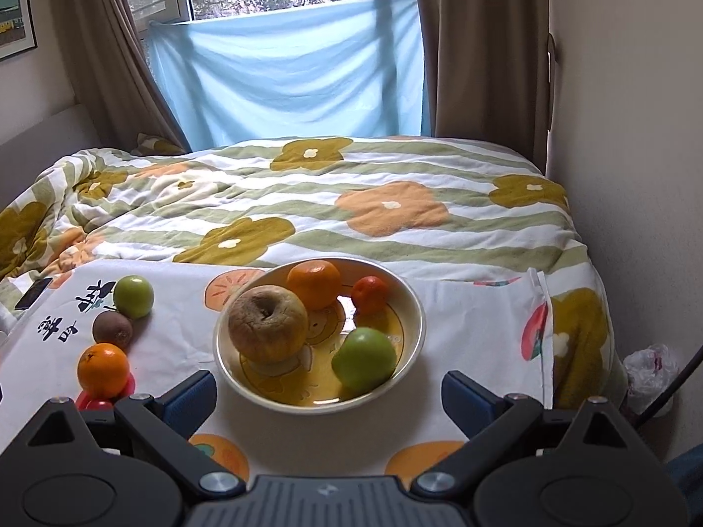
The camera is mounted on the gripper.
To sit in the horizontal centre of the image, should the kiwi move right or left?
Right.
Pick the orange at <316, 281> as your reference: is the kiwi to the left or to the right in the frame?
Left.
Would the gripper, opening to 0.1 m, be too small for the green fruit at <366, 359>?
No.
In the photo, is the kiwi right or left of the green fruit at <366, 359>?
Left.
